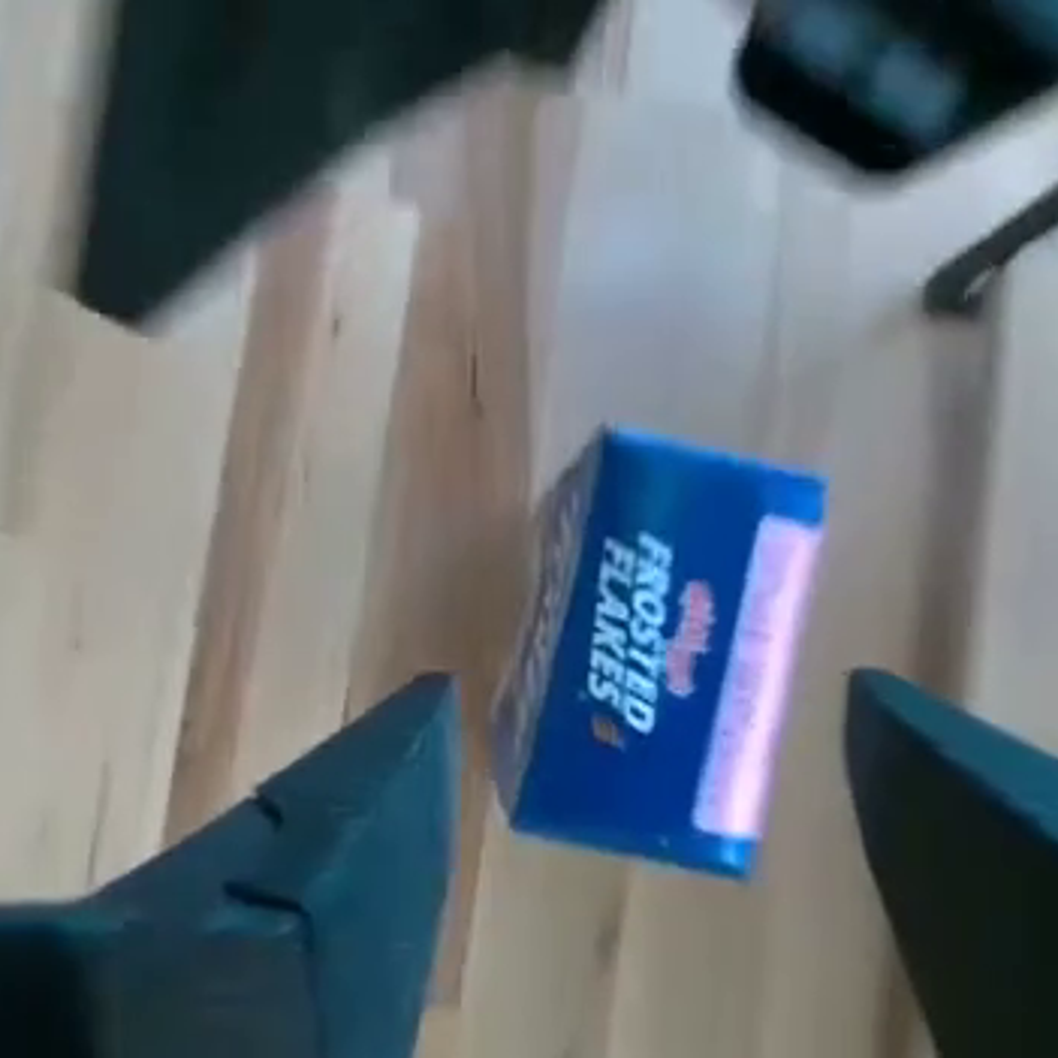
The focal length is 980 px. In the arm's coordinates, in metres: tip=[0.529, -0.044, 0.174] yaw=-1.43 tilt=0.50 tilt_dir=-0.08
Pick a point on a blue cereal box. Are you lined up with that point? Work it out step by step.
Blue cereal box: pixel (664, 655)
Where the gripper would land: (601, 696)
Gap right in the image ≈ 0.010 m
Gap up in the image ≈ 0.007 m
Image right, in the arm's axes = (cos(yaw), sin(yaw)) = (cos(-1.43), sin(-1.43)) = (0.140, -0.990)
Image up, in the arm's axes = (-sin(yaw), cos(yaw)) = (0.990, 0.140)
Move = gap right × image right + gap up × image up = 0.010 × (0.140, -0.990) + 0.007 × (0.990, 0.140) = (0.008, -0.009) m
Goal = tip + move = (0.529, -0.044) + (0.008, -0.009) = (0.537, -0.053) m
Distance to move = √(0.008² + (-0.009)²) = 0.012 m
Lined up (within 0.02 m)? 0.012 < 0.02, so yes
